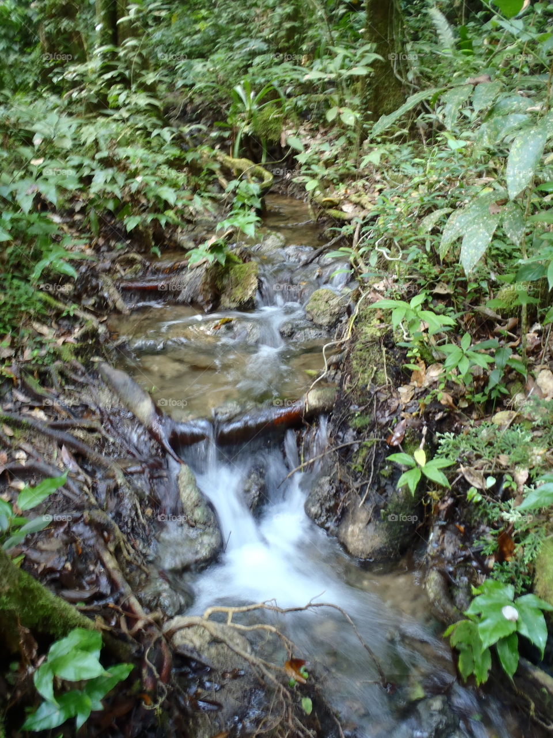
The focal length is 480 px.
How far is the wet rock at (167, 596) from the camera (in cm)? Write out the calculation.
Opposite edges: (145, 582), (183, 611)
True span ~ 30.2 cm
Span in pixels = sqrt((183 - 145)**2 + (611 - 582)**2) = 48 px
Distance = focal length * true span / span in pixels = 480 * 30.2 / 48 = 302.0 cm
